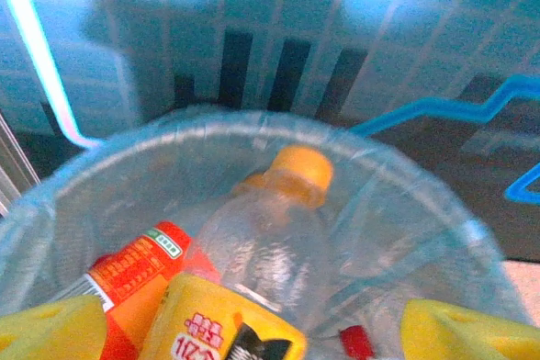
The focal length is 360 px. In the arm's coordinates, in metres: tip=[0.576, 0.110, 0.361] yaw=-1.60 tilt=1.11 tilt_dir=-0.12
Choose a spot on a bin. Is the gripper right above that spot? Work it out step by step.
Bin: at (229, 126)
Spot straight below the gripper: (235, 341)
Gap right in the picture ≈ -0.005 m
Gap up in the picture ≈ 0.126 m
Picture right, in the arm's axes = (cos(yaw), sin(yaw)) = (cos(-1.60), sin(-1.60)) = (-0.029, -1.000)
Picture up, in the arm's axes = (-sin(yaw), cos(yaw)) = (1.000, -0.029)
Move = gap right * picture right + gap up * picture up = -0.005 * (-0.029, -1.000) + 0.126 * (1.000, -0.029) = (0.126, 0.001) m
Goal = tip + move = (0.576, 0.110) + (0.126, 0.001) = (0.702, 0.111) m
Length of the move = sqrt(0.126^2 + 0.001^2) = 0.126 m
Lined up (within 0.02 m)? 0.126 >= 0.02, so no
